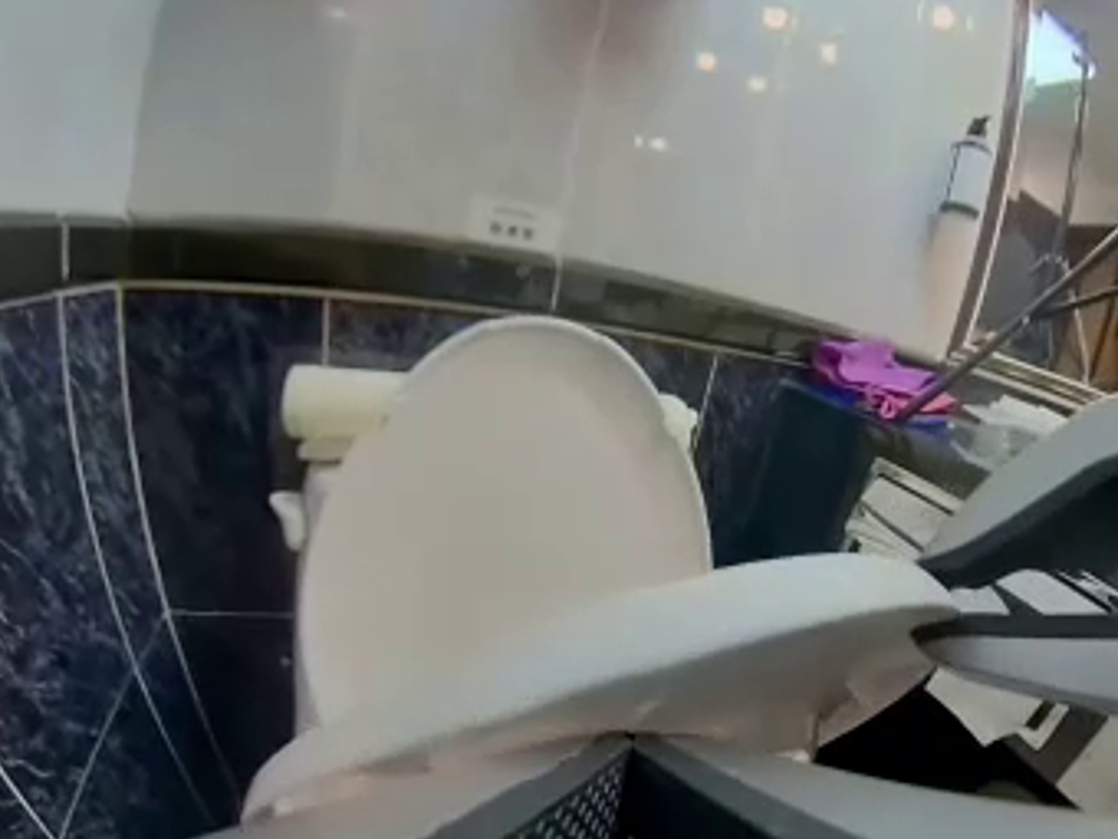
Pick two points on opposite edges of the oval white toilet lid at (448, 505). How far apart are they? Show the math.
Real size ≈ 30.2 cm
Opposite edges: (305, 563), (662, 420)
Apparent size = sqrt((662 - 305)^2 + (563 - 420)^2) = 385 px
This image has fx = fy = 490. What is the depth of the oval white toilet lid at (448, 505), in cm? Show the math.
Distance = focal length * real size / apparent size = 490 * 30.2 / 385 = 38.4 cm
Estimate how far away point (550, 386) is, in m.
0.38
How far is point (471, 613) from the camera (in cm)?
39.2
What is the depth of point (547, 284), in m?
0.52
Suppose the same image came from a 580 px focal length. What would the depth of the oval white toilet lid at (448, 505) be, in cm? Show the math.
Distance = focal length * real size / apparent size = 580 * 30.2 / 385 = 45.5 cm
